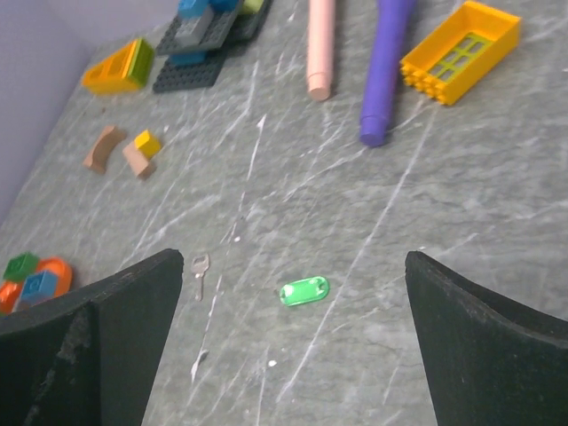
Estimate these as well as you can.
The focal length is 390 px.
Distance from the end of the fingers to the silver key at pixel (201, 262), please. Approximately 31.6 centimeters.
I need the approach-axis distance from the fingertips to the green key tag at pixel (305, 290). About 9.7 centimeters, forward only.
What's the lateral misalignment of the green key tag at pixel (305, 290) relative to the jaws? I'd say 0.5 centimeters to the right.
